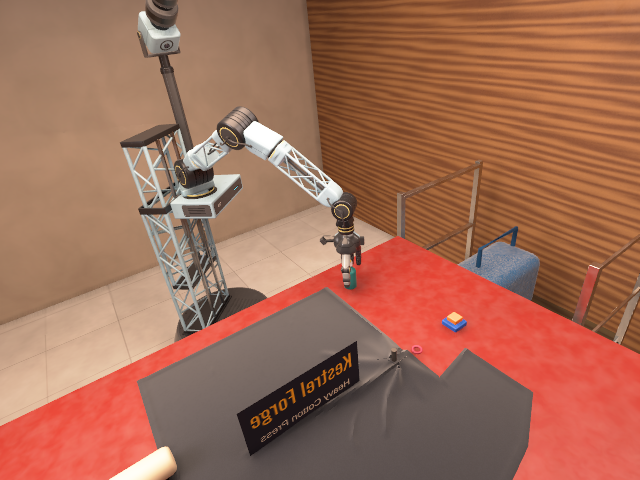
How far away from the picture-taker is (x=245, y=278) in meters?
3.00

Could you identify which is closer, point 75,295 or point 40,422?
point 40,422

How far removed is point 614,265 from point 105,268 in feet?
11.33

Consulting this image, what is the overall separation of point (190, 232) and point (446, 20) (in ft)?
6.21

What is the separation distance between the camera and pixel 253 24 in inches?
119.25

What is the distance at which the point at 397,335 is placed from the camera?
126.6 cm

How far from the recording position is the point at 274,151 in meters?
1.26

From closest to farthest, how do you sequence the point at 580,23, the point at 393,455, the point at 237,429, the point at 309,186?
the point at 393,455, the point at 237,429, the point at 580,23, the point at 309,186

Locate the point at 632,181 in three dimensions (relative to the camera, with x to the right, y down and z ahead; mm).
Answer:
(1437, -269, 1726)

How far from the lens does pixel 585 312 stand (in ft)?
4.12

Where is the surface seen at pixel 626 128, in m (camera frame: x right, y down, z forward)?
(1.367, -0.497, 1.675)

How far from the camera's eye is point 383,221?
338.2 centimetres

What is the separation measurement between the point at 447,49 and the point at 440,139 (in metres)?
0.55

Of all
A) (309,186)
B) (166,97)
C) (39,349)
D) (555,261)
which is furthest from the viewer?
(309,186)

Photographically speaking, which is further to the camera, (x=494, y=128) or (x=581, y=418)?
(x=494, y=128)

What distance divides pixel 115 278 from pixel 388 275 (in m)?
2.55

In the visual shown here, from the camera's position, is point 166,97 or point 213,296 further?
point 166,97

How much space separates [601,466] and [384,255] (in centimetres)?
101.7

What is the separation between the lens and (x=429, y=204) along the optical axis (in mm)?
2837

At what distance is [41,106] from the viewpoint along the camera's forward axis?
246.7cm

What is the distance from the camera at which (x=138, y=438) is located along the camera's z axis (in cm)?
103.0

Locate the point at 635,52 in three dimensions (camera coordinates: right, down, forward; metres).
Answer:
(1.310, -0.778, 1.559)

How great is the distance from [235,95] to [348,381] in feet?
9.01
